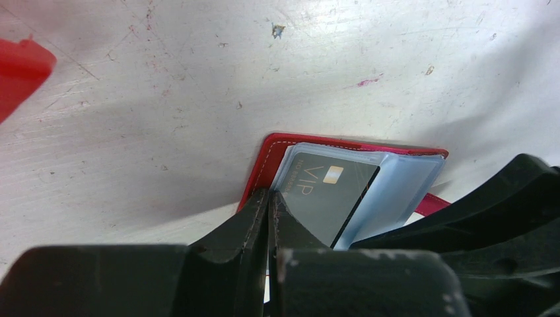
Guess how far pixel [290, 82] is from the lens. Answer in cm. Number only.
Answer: 11.8
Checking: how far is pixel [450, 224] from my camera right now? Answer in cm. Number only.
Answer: 16.8
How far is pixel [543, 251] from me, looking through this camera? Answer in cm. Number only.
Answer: 12.8
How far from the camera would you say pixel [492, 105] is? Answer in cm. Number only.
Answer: 20.4
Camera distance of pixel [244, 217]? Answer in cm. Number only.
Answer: 10.1
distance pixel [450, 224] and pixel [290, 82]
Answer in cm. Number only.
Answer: 13.0
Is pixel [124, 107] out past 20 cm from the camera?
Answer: nope
